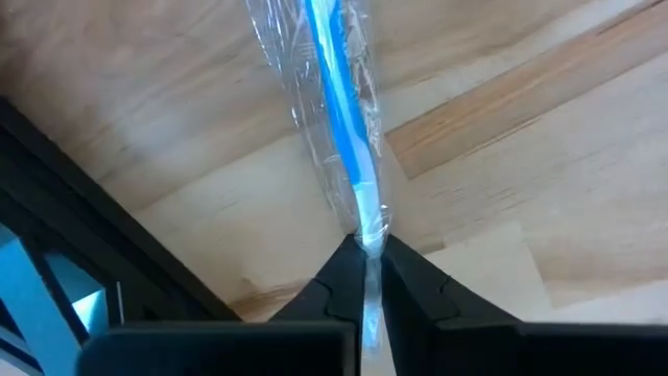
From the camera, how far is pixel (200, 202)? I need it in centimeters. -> Around 8.8 cm.
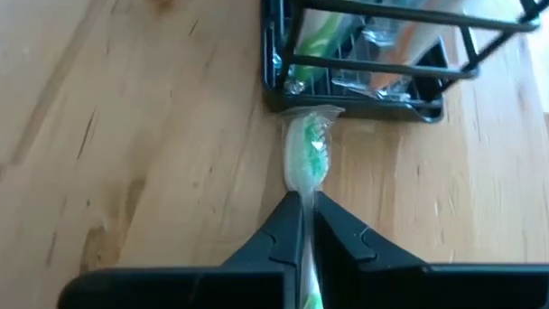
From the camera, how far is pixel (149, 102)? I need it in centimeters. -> Around 10.8 cm.
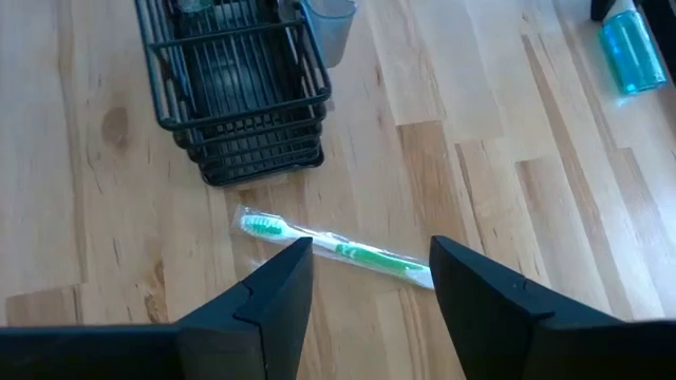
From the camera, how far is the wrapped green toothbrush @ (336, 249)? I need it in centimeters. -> Around 23.1 cm.
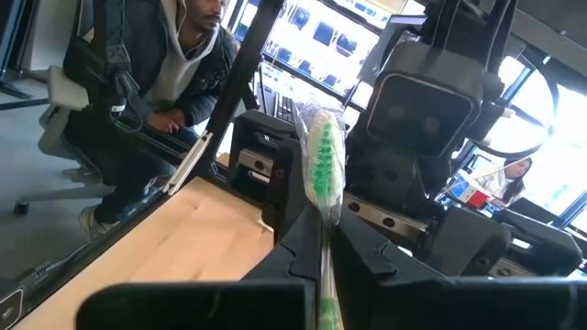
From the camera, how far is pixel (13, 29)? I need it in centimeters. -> Around 197.6 cm.
